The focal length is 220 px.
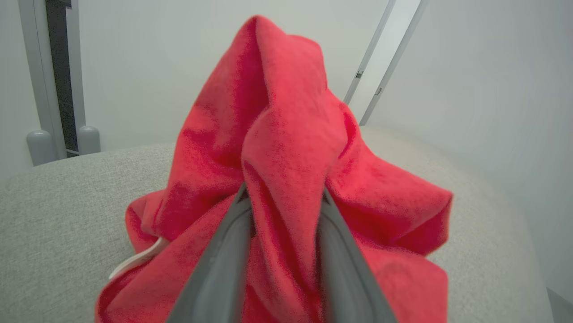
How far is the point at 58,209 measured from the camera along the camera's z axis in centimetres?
18.6

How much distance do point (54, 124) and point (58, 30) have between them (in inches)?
6.78

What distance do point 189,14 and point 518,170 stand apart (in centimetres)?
97.2

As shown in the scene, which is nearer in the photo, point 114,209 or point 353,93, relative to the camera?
point 114,209

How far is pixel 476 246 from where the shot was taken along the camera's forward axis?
0.934ft

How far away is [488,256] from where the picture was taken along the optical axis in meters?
0.271

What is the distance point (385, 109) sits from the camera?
92.3cm

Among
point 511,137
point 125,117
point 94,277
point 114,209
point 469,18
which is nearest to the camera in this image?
point 94,277

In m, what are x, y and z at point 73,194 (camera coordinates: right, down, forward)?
(-0.207, 0.034, 0.203)

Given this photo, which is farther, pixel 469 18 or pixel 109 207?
pixel 469 18

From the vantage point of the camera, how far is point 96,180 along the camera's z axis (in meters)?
0.223

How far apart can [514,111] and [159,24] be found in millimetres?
970

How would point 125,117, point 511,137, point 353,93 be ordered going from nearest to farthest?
point 125,117 < point 511,137 < point 353,93

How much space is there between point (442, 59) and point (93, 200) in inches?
39.36

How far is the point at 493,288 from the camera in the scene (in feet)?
0.737

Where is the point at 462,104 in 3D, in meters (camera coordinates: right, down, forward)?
(0.604, -0.188, 0.729)

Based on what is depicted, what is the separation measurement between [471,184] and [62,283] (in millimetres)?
674

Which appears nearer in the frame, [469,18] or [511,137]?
[511,137]

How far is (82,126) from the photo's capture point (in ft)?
1.436

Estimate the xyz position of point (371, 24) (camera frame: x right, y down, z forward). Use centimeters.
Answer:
(35.8, -56.5, 89.9)

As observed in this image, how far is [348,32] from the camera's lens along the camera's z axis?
33.03 inches

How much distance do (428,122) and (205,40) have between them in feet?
2.592

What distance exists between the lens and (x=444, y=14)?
0.745 meters
